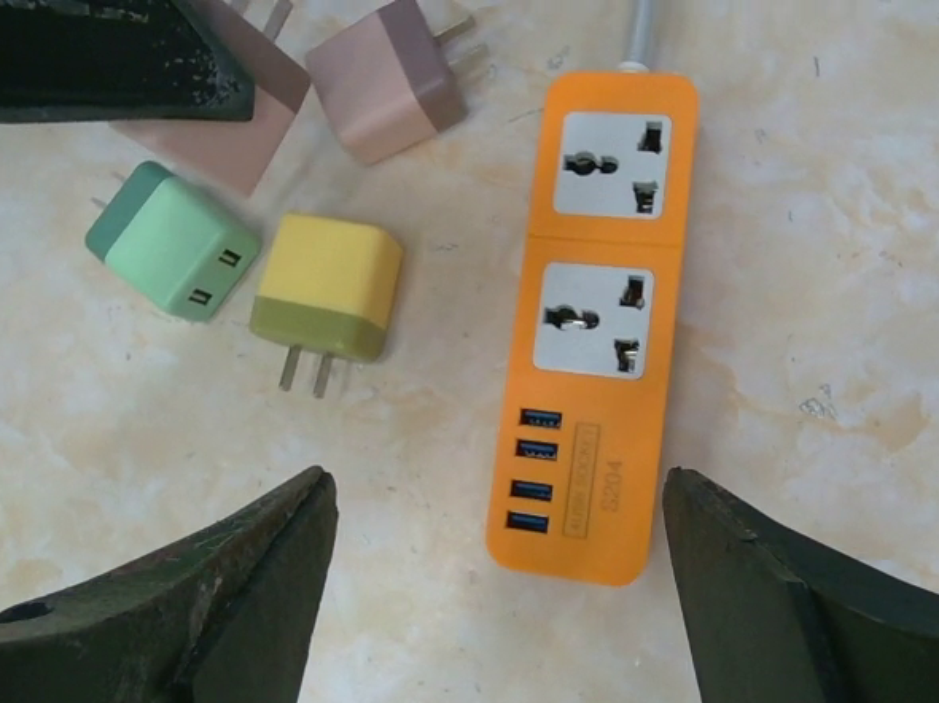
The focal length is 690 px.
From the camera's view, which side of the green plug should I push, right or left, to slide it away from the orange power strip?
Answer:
right
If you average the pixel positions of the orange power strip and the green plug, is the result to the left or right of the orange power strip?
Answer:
left
